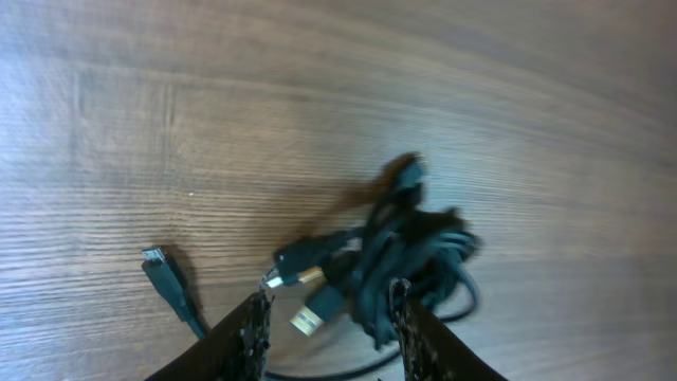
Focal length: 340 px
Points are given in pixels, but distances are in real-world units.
- Work out how far point (363, 93) is from point (65, 62). Tell me briefly.
- Roughly 5.6 in in a straight line.
- Of point (141, 363) and point (65, 62), which one is farther from the camera? Answer in a sentence.
- Point (141, 363) lies farther out.
- Which one is closer up, point (637, 215) or point (403, 200)? Answer in a sentence.
- Point (403, 200) is in front.
- As seen in the photo, which lies farther from the camera: point (555, 211) or point (363, 93)? Tell me briefly.
- Looks like point (555, 211).
